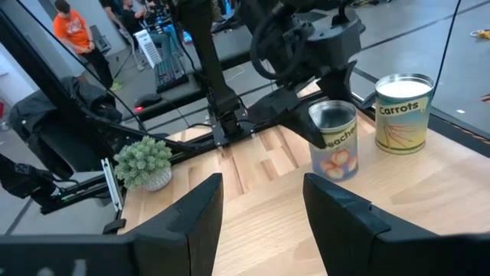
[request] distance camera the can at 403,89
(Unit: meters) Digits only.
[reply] 0.327
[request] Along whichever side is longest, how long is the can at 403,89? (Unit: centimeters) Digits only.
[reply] 11.5
